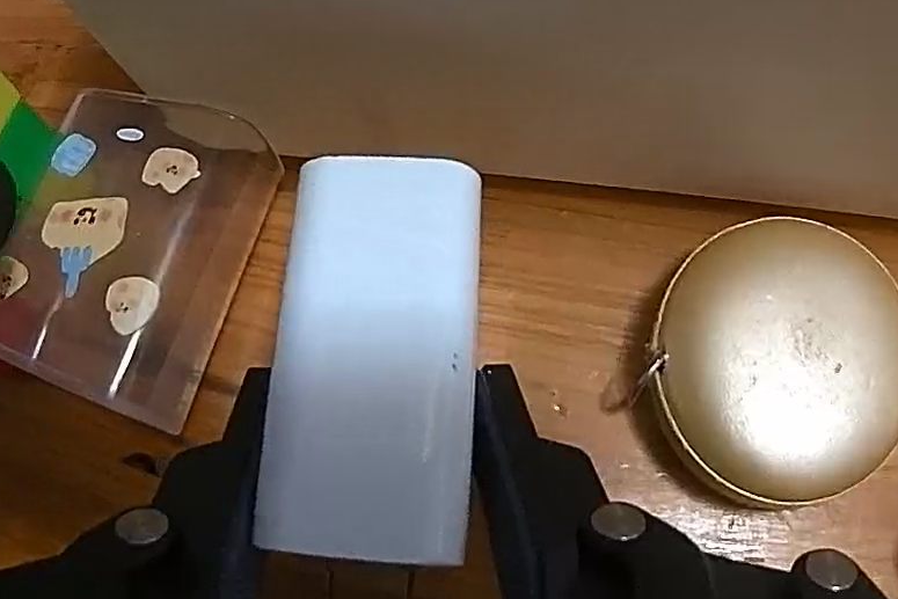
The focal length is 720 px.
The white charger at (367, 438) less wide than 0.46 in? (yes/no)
no
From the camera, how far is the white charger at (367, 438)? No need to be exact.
The white charger at (367, 438) sits about 9 cm away.
